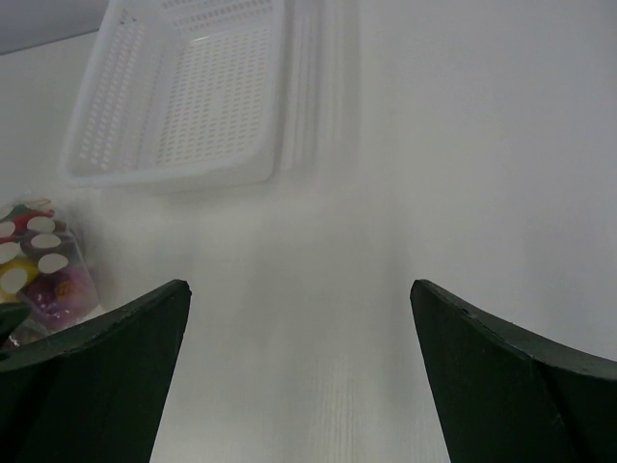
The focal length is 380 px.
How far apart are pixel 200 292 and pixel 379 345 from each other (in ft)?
0.695

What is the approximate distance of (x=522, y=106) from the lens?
0.403 meters

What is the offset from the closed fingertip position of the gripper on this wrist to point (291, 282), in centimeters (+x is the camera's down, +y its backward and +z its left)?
(3.1, -26.0, 1.4)

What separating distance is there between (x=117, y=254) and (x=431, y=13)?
1.694ft

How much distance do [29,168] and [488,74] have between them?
69.5cm

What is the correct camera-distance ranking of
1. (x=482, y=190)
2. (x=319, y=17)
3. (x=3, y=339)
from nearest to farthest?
(x=3, y=339), (x=482, y=190), (x=319, y=17)

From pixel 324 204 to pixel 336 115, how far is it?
12.2 centimetres

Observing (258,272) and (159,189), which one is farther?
(159,189)

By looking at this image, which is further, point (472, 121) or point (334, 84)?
point (334, 84)

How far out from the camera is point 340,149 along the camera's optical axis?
451 millimetres

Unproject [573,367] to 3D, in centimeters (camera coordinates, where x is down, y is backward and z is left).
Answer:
(2.4, -6.8, -4.8)

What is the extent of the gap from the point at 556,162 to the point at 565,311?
0.147 metres

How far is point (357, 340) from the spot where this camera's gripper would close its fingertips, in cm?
23.9

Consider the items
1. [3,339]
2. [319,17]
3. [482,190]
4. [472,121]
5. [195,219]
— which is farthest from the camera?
[319,17]

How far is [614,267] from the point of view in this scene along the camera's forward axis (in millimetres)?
325

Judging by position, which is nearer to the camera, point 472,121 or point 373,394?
point 373,394

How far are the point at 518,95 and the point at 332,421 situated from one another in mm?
390

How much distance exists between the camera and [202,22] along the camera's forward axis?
0.575 m

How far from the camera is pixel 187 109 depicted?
0.544 metres

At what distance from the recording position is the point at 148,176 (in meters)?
0.386

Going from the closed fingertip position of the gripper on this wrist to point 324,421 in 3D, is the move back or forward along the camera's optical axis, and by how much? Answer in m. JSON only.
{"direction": "forward", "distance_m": 0.201}

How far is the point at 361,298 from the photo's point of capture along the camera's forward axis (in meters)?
0.380

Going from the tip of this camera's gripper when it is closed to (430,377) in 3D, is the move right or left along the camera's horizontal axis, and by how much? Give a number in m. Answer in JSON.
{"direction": "right", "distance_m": 0.045}

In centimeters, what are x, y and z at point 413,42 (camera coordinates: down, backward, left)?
(-24.3, -47.6, -13.3)

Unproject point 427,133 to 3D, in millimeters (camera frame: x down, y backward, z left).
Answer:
(-114, -424, -134)

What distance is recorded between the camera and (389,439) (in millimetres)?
329

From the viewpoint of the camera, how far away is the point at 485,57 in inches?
17.21
